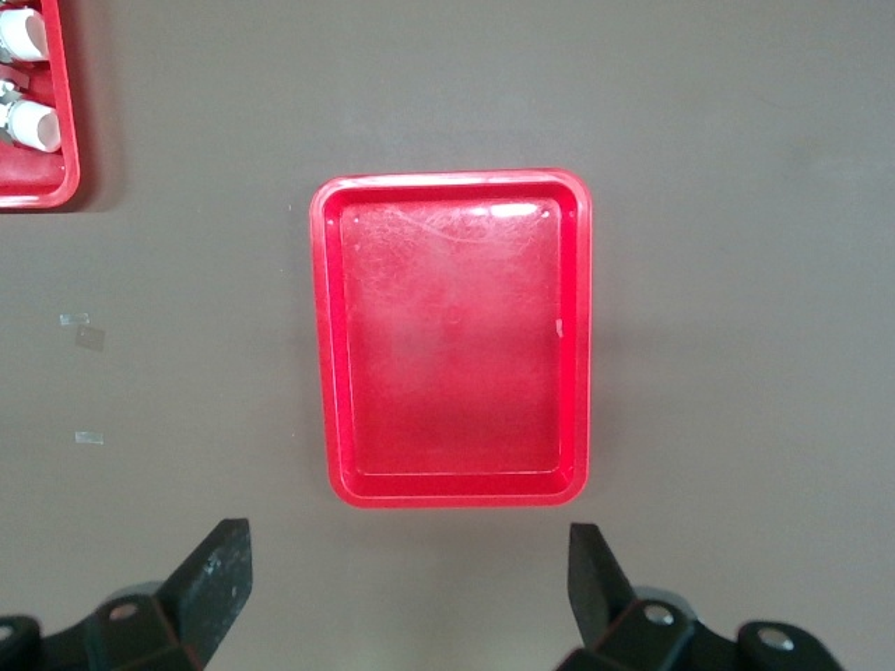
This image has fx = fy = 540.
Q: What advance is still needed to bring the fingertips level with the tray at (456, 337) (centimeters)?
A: About 39.7 centimeters along the axis.
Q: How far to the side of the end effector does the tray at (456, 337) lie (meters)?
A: 0.020 meters to the right, more or less.
